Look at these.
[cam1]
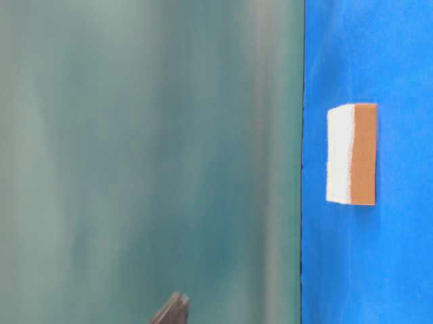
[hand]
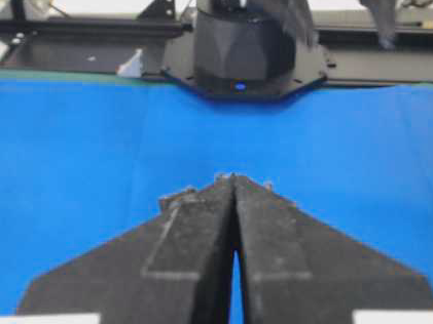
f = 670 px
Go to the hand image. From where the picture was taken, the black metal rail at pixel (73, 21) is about 969 millimetres away.
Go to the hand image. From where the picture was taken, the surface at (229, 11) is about 761 millimetres away.
